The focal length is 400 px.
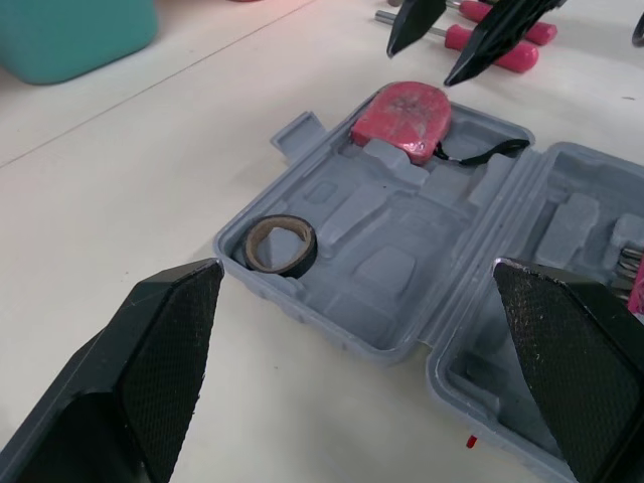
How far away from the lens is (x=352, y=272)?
0.216 metres

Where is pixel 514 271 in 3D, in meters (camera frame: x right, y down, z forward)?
(0.046, 0.008, 0.093)

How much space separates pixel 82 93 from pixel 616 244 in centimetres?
43.1

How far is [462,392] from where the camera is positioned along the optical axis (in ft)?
0.522

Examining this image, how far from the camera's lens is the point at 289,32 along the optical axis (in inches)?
16.38

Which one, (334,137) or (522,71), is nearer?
(334,137)

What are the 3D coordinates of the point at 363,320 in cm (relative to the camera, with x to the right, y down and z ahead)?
(2.1, 4.0, 19.7)

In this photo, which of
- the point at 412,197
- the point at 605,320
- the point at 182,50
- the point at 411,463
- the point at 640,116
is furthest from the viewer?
the point at 182,50

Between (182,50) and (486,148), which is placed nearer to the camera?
(486,148)

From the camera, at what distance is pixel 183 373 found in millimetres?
75

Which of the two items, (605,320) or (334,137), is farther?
(334,137)

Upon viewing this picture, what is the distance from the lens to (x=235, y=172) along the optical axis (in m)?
0.278

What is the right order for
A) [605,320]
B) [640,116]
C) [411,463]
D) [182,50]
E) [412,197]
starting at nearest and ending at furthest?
1. [605,320]
2. [411,463]
3. [412,197]
4. [640,116]
5. [182,50]

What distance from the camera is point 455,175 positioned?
10.27 inches

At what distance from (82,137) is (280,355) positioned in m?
0.254

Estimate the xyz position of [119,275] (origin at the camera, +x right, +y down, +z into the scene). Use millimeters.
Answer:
(-116, 21, 226)

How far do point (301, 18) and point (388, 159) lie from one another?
0.267 m

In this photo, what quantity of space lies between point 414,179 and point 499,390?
5.34 inches

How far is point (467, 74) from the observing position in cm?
22.6

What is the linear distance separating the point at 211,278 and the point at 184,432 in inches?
1.31

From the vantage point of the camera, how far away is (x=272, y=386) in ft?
0.599

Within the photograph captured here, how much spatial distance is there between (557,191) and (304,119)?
0.554 feet

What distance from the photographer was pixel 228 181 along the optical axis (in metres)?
0.272
